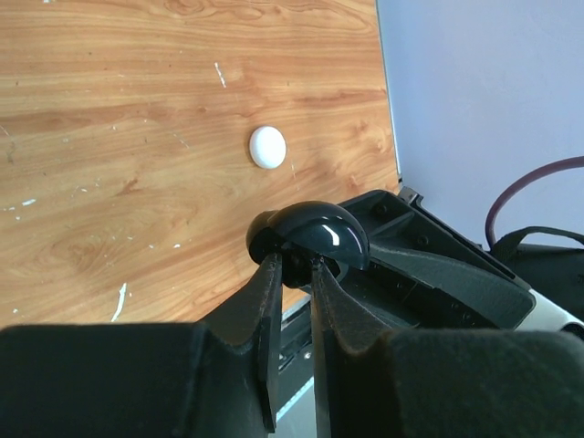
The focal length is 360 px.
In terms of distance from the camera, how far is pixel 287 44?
0.46 meters

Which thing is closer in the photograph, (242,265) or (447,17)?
(242,265)

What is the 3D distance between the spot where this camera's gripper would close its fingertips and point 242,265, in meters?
0.27

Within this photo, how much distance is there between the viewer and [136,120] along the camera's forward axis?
1.033 feet

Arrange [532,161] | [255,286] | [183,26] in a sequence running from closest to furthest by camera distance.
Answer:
[255,286] < [183,26] < [532,161]

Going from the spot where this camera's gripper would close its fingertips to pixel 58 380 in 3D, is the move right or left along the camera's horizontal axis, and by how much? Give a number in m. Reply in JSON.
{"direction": "left", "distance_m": 0.020}

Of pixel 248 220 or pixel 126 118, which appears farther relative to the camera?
pixel 248 220

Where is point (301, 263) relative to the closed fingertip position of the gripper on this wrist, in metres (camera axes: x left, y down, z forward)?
(-0.002, -0.002, -0.007)

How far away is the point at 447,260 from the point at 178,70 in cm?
30.4

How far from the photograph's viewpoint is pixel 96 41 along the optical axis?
0.945ft

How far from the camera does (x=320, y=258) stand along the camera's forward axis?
14.0 cm

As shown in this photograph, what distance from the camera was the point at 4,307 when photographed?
248 mm

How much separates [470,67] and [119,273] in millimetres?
660

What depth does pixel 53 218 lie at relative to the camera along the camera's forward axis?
26.9 centimetres

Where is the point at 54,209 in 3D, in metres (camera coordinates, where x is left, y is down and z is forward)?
(0.186, -0.010, 0.270)

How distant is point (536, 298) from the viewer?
0.592 ft

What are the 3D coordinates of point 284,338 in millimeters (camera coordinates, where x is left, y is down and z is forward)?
(18, 153, 467)

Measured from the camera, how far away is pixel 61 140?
10.69 inches

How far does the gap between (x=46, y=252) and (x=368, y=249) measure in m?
0.25

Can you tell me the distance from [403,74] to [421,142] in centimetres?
14.3

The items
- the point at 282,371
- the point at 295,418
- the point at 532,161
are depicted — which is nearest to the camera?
the point at 282,371

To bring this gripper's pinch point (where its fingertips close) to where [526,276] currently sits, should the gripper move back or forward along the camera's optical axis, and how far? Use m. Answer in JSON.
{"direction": "forward", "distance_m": 0.091}

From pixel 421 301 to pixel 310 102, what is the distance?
0.36 meters

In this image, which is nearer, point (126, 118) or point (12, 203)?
point (12, 203)

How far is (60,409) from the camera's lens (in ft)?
0.10

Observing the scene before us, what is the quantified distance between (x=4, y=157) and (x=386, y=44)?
691mm

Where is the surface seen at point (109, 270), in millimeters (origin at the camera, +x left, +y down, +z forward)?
(160, 41, 302)
